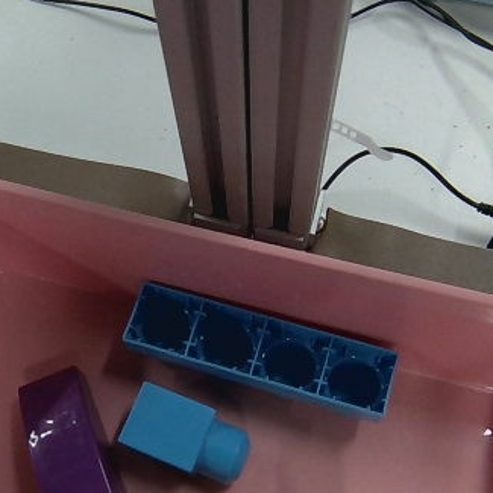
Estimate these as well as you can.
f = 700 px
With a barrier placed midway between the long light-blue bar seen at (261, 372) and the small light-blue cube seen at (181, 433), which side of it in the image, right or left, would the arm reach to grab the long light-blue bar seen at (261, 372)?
right

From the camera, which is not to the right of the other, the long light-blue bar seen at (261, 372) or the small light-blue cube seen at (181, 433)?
the small light-blue cube

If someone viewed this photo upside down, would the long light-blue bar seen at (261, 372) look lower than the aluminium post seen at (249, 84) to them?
no

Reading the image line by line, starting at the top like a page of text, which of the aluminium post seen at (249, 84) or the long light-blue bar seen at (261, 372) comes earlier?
the aluminium post

